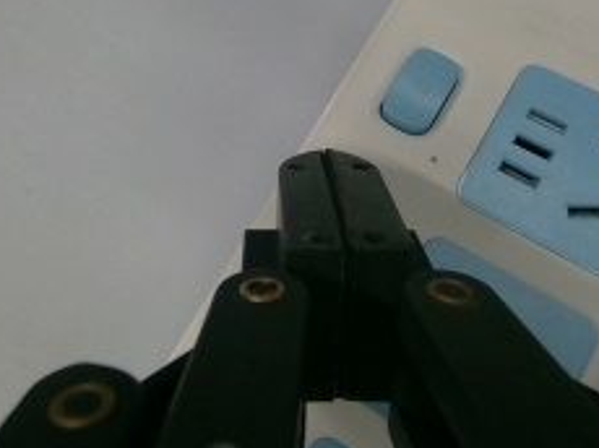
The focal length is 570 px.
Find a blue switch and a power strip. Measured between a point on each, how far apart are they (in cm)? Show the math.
Blue switch: at (425, 82), depth ≈ 11.7 cm
Power strip: at (540, 92), depth ≈ 11.3 cm
Difference across the image ≈ 2.2 cm
Depth difference = 11.7 - 11.3 = 0.4 cm
Straight-line distance = √(difference across the image² + depth difference²) = √(2.2² + 0.4²) = 2.2 cm
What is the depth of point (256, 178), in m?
0.145
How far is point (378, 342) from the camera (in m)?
0.077
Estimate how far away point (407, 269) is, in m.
0.075
